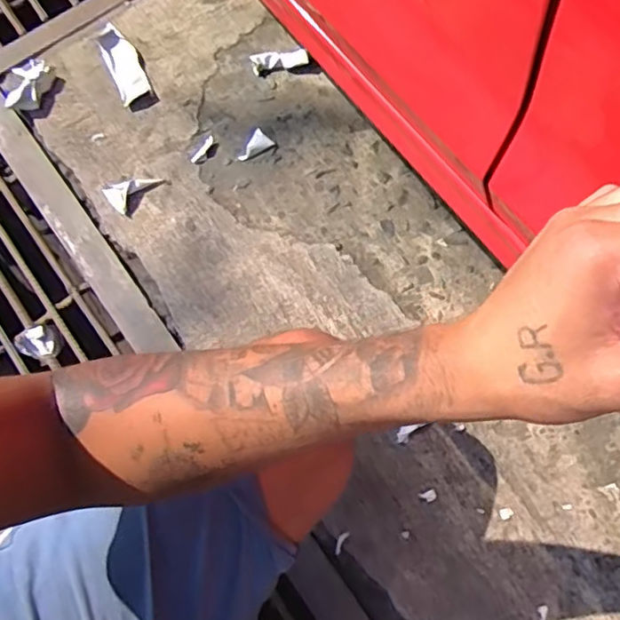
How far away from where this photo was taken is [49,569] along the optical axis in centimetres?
41.0

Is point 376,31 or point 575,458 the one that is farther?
point 376,31

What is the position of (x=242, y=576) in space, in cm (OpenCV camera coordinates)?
(-4.8, 19.2, 43.6)

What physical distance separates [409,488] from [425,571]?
0.085m

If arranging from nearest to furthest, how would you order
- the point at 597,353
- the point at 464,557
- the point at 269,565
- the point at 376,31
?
the point at 597,353 → the point at 269,565 → the point at 464,557 → the point at 376,31

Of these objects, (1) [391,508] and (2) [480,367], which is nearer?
(2) [480,367]

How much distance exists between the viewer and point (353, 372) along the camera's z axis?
0.924ft

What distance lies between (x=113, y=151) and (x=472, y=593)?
2.232 feet

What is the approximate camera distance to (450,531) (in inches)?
25.53

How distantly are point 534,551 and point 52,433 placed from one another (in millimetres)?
528

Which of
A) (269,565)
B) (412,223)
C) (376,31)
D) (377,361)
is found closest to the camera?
(377,361)

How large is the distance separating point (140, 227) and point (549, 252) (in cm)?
62.4

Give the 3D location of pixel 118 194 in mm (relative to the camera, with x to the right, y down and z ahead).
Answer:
(-244, -147, 772)

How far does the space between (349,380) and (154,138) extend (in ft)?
2.011

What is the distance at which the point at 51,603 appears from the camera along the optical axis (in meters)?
0.401

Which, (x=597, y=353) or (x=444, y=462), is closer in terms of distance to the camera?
(x=597, y=353)

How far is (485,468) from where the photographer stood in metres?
0.662

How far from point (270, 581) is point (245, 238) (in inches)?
16.17

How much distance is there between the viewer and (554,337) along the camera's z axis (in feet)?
0.731

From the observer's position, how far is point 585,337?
21.9cm

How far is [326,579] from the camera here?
2.187 feet

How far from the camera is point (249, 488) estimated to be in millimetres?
429

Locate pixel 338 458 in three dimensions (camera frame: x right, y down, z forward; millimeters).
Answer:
(24, 123, 501)
